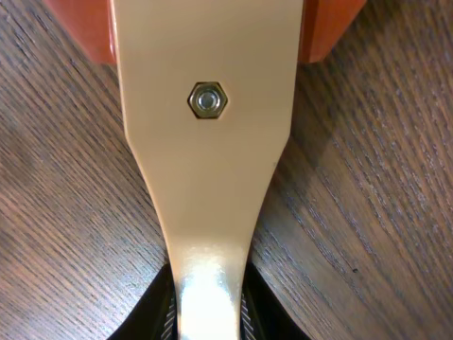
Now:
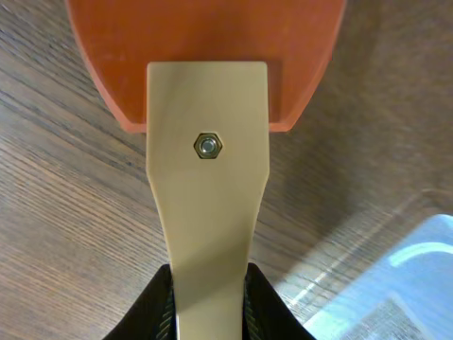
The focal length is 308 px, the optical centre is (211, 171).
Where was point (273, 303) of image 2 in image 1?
on the gripper
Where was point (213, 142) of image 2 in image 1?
moved
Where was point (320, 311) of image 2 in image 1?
out of view
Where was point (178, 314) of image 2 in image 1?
moved
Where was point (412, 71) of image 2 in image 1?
out of view
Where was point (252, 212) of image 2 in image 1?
moved
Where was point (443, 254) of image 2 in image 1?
out of view
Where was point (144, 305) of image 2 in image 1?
on the gripper
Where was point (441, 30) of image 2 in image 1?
out of view
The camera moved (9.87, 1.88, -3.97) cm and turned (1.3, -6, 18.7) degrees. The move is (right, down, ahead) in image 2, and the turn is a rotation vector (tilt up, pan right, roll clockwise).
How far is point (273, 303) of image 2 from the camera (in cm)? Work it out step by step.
Same point in image 1: it moves with the camera, so can't triangulate
Depth ~ 6.7 cm
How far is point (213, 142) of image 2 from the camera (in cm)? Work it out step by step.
Same point in image 1: it moved, so can't triangulate
Depth ~ 7.6 cm
